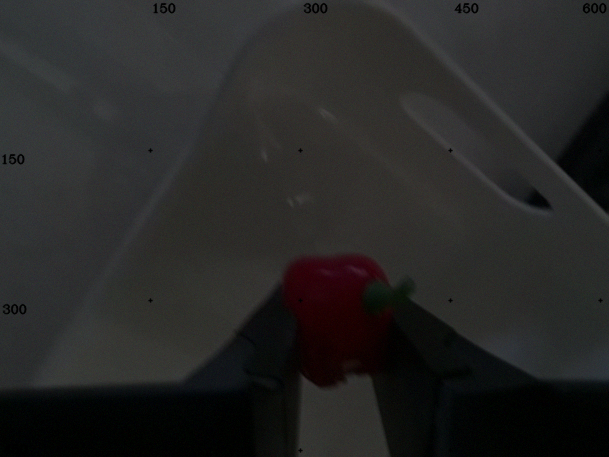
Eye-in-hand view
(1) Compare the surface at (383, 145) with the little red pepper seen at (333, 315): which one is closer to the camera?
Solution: The nearer one is the little red pepper seen at (333, 315).
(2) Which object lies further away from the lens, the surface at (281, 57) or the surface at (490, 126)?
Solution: the surface at (490, 126)
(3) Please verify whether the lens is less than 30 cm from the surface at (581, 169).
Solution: Yes.
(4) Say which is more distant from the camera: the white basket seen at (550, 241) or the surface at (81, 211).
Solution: The white basket seen at (550, 241) lies farther out.
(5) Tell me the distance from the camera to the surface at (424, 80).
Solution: 17.1 cm.
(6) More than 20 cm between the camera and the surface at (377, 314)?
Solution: No.
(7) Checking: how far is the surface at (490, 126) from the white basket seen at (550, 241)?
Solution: Close to 5.9 cm.
